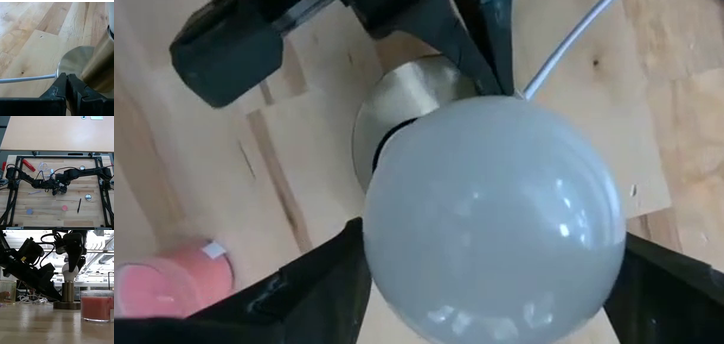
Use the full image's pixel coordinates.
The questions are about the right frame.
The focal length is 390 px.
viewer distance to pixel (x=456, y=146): 7.9 cm
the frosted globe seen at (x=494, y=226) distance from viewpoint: 7.7 cm
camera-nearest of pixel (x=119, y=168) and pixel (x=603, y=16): pixel (x=603, y=16)
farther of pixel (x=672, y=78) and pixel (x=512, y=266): pixel (x=672, y=78)
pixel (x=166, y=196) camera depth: 24.9 cm
